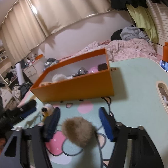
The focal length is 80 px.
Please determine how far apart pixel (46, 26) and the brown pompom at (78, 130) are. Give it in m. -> Around 1.701 meters, point to point.
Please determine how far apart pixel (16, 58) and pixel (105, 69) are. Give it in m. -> Around 2.305 meters, point to point.
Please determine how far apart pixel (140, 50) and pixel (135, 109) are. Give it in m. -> Around 0.640 meters, point to point.
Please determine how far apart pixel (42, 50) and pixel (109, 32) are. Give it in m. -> Around 1.393 meters, point to point.
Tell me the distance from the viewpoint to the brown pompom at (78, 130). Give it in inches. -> 4.0 inches from the camera.
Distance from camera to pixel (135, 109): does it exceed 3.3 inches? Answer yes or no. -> yes
